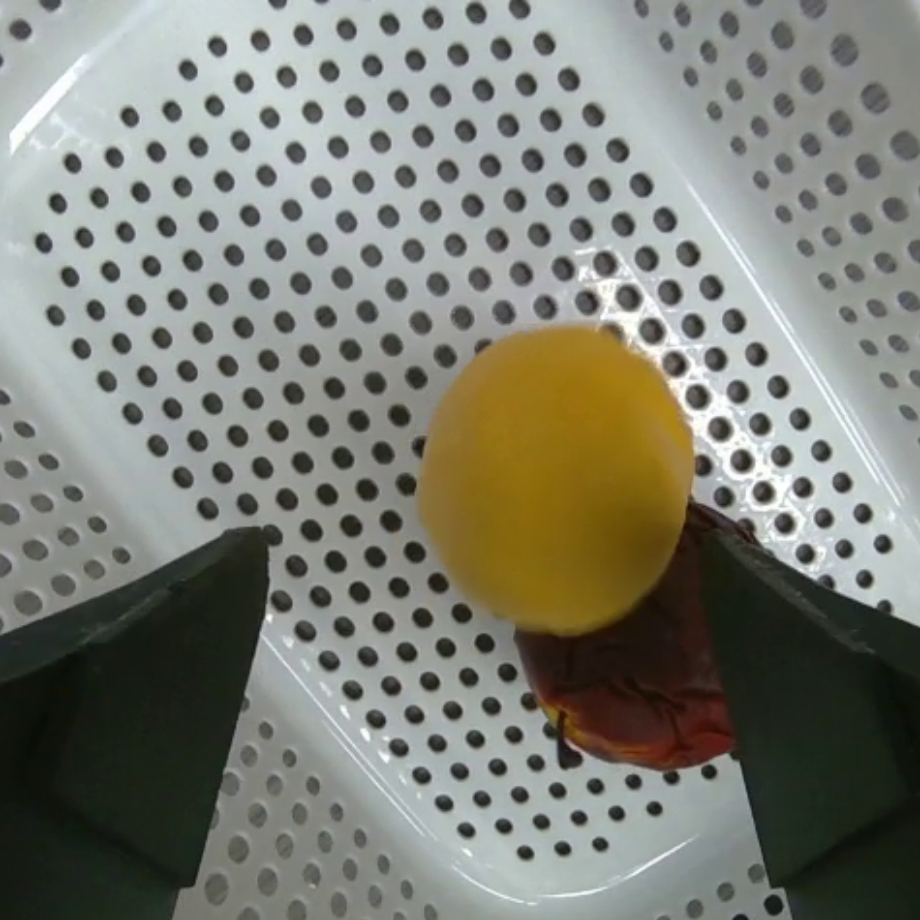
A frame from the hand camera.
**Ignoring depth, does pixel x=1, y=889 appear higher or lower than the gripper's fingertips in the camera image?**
Pixel x=1, y=889 is lower in the camera image.

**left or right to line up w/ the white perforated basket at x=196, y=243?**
Hmm, left.

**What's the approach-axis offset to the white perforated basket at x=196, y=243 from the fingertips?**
10.7 cm or so.

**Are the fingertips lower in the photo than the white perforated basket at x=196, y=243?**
Yes.

